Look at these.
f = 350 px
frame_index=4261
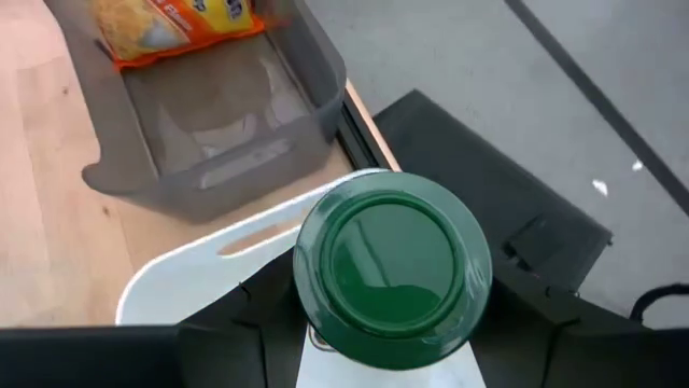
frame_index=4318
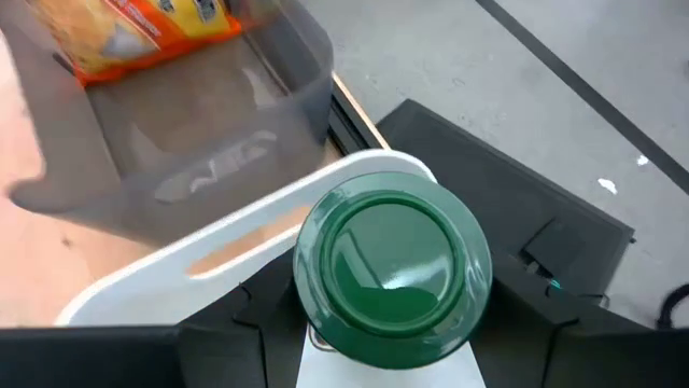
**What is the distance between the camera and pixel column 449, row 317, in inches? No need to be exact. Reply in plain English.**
3 inches.

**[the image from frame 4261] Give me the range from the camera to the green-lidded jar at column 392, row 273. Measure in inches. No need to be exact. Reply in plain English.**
The camera is 3 inches from the green-lidded jar at column 392, row 273.

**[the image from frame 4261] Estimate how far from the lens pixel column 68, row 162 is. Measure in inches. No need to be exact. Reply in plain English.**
That's 10 inches.

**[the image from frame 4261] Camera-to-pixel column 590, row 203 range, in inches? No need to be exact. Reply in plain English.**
Around 46 inches.

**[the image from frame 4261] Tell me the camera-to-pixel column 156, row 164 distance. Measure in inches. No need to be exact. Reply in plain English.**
10 inches.

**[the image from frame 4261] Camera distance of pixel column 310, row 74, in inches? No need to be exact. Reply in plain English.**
Around 10 inches.

